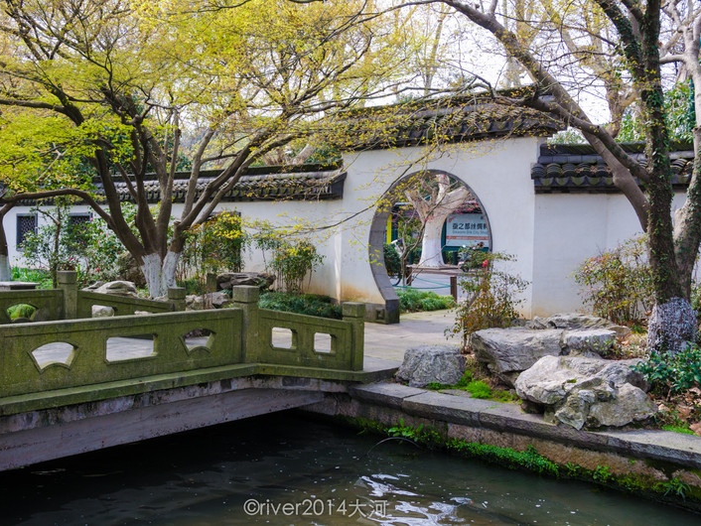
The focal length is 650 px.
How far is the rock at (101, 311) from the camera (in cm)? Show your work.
Edges: (91, 311), (114, 311)
Physical size: about 30.5 cm
Apparent size = 114 - 91 = 23 px
Depth = focal length * physical size / apparent size = 650 * 30.5 / 23 = 862.0 cm
